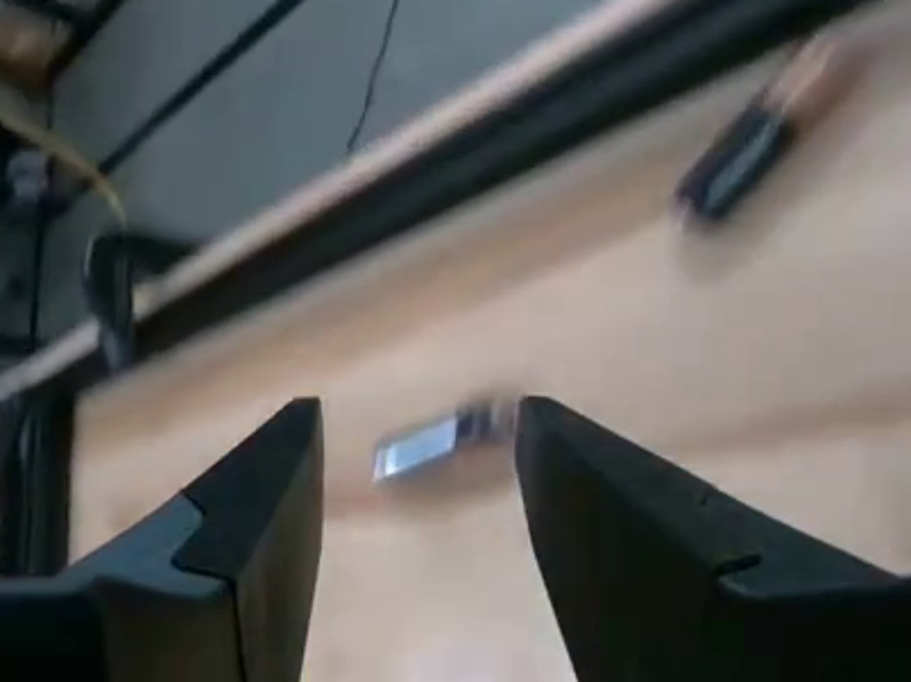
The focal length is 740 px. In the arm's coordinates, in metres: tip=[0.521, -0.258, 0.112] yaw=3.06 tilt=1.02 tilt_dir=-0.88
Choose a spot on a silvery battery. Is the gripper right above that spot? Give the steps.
Silvery battery: at (431, 440)
Where the gripper would land: (748, 466)
Offset right in the picture ≈ -0.089 m
Offset up in the picture ≈ 0.012 m
Picture right, in the arm's axes = (cos(yaw), sin(yaw)) = (cos(3.06), sin(3.06)) = (-0.997, 0.082)
Picture up, in the arm's axes = (-sin(yaw), cos(yaw)) = (-0.082, -0.997)
Move = offset right × picture right + offset up × picture up = -0.089 × (-0.997, 0.082) + 0.012 × (-0.082, -0.997) = (0.088, -0.019) m
Target = tip + move = (0.521, -0.258) + (0.088, -0.019) = (0.609, -0.277) m
Distance to move = √(0.088² + (-0.019)²) = 0.090 m
Lined up (within 0.02 m)? 0.090 ≥ 0.02, so no
